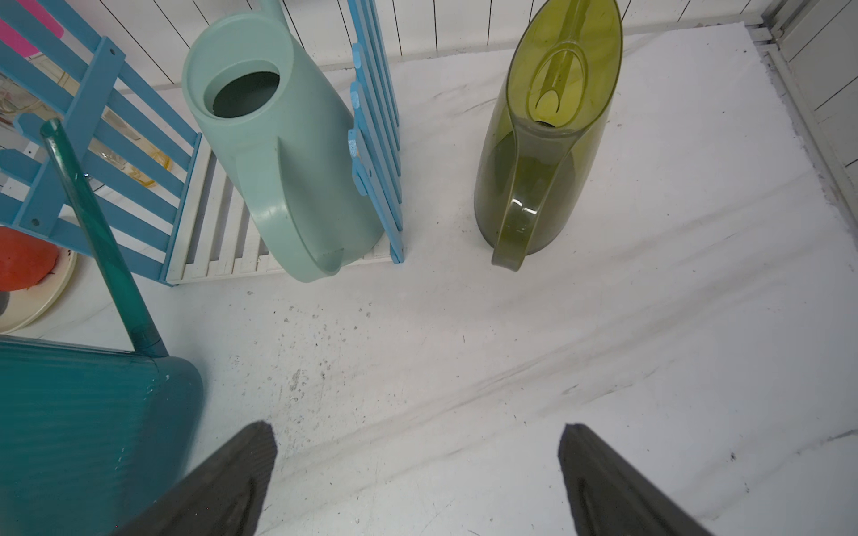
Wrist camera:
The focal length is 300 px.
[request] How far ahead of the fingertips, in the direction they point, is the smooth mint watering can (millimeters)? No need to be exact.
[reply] 148 mm
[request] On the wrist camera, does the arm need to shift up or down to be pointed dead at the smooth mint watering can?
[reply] up
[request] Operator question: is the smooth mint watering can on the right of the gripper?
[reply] no
